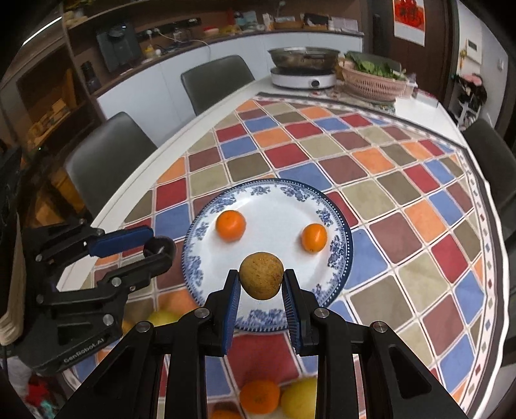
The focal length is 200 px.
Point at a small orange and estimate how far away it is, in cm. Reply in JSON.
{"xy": [230, 226], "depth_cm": 24.1}
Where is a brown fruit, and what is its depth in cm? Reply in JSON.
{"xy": [260, 272], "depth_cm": 10.5}
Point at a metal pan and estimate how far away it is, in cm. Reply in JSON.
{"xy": [292, 57], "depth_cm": 47.9}
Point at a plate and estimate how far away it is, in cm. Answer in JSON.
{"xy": [276, 208], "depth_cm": 28.2}
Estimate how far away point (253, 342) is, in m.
0.188
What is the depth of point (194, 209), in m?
0.311
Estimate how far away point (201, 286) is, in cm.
22.3
